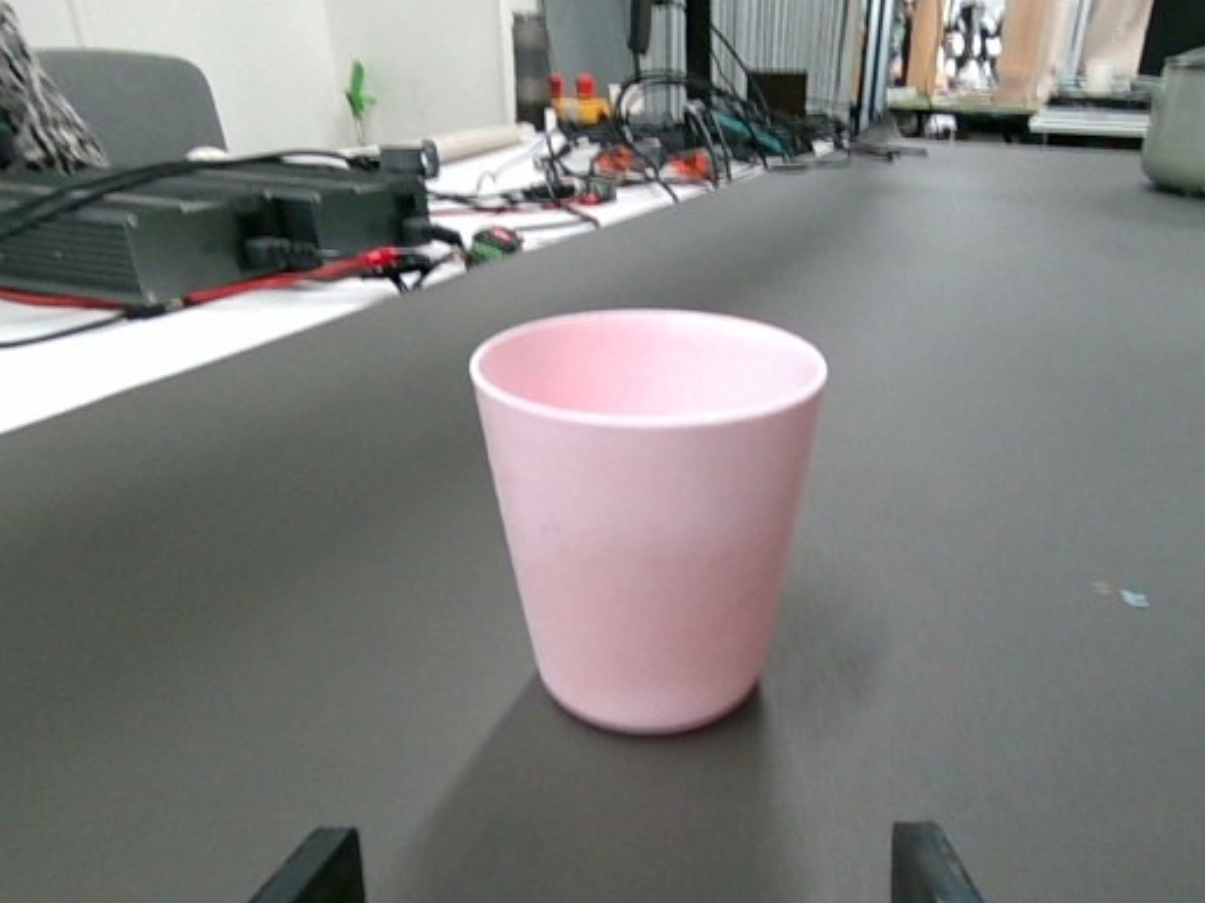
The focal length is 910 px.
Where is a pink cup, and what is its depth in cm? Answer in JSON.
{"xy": [648, 435], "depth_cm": 16.3}
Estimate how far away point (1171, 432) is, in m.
0.390
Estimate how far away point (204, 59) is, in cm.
225.3
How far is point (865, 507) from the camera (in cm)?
32.0
